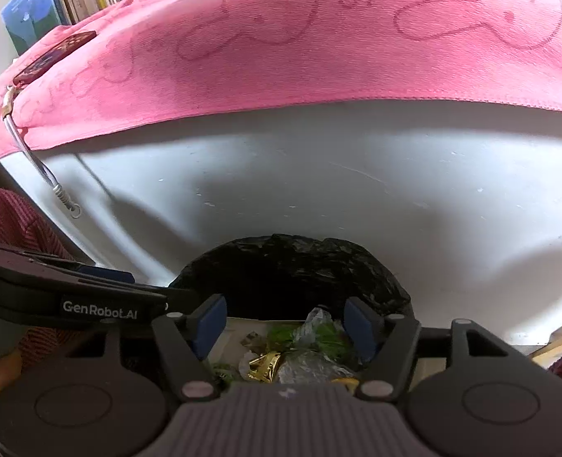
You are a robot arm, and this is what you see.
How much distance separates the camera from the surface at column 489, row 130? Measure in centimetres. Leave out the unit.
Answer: 19.4
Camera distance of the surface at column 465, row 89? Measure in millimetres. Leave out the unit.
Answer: 136
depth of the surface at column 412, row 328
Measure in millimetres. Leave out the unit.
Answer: 83
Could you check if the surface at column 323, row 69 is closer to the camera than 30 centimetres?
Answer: Yes
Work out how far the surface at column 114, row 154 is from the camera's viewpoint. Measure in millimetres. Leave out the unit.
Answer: 364
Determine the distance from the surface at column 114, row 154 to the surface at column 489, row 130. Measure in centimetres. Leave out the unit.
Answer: 42.6
